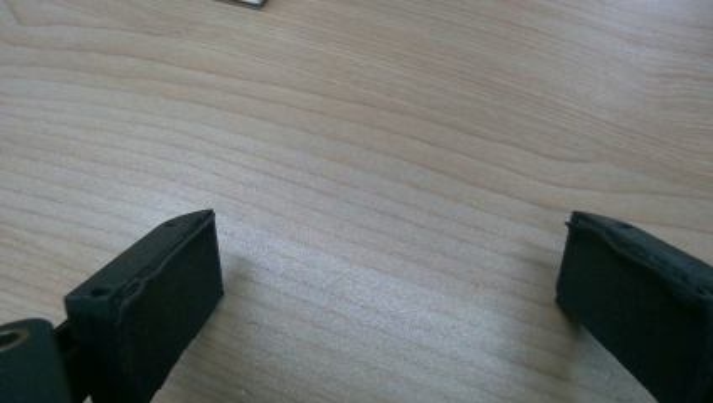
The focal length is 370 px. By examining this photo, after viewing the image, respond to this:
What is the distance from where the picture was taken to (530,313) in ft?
0.311

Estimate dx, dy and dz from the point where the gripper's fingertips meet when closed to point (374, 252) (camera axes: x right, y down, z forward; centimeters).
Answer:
(-0.4, 0.8, -1.0)

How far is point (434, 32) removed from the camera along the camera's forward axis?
141mm

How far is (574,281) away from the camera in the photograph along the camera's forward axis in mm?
78

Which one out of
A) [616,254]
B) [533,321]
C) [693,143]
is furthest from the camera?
[693,143]

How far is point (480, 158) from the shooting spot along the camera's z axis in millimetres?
115

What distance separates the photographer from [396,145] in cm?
11.8

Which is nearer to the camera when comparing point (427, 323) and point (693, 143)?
point (427, 323)

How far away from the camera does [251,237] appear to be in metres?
0.105

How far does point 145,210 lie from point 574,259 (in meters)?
0.114

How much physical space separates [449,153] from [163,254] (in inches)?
3.37

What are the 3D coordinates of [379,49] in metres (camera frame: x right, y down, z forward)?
(0.009, -0.057, 0.137)

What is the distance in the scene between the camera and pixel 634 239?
0.067m

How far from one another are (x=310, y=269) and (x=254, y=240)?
0.060ft

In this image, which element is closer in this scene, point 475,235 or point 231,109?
point 475,235

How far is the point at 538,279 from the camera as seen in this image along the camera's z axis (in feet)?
0.324

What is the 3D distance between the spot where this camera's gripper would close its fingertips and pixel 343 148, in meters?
0.027

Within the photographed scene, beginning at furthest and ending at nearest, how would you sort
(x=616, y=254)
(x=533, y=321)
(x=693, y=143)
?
(x=693, y=143)
(x=533, y=321)
(x=616, y=254)

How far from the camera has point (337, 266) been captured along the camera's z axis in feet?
0.331

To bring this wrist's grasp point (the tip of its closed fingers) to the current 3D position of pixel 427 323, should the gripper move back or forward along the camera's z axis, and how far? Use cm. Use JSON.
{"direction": "back", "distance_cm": 1.8}

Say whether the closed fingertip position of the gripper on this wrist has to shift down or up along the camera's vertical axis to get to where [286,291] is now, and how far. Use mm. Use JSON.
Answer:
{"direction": "down", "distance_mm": 18}

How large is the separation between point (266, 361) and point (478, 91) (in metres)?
0.108

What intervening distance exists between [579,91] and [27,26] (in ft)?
0.696

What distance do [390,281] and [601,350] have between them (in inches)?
2.16

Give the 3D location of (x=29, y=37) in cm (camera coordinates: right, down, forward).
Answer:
(-12.8, -6.4, 14.2)

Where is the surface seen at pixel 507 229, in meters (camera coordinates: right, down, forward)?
(0.043, 0.008, 0.105)
